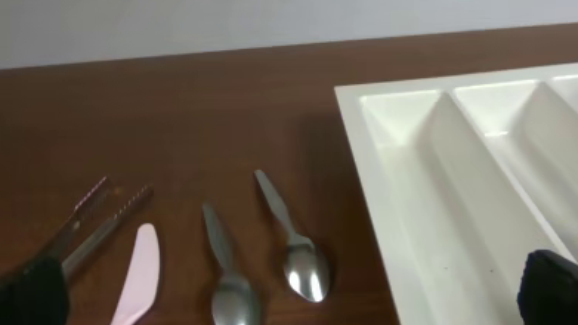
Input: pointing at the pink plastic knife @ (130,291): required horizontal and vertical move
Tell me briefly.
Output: Slide 10.5 cm to the left and 16.4 cm down.
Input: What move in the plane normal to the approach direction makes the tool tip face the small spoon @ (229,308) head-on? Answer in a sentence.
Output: 3.9 cm to the left and 15.9 cm down should do it.
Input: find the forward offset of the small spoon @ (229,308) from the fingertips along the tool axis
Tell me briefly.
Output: Looks like 13.2 cm.
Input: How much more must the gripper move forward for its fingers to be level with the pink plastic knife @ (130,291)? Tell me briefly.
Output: Around 14.9 cm to go.
